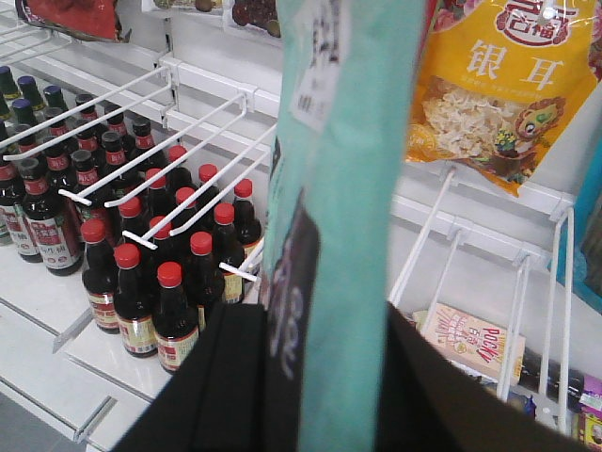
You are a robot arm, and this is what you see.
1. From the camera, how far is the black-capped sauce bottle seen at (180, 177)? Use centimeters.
81.2 centimetres.
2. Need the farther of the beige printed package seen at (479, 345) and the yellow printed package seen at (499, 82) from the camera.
The beige printed package.
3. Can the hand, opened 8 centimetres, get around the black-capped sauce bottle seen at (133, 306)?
Yep.
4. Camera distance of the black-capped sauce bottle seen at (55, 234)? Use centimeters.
78.9 centimetres.
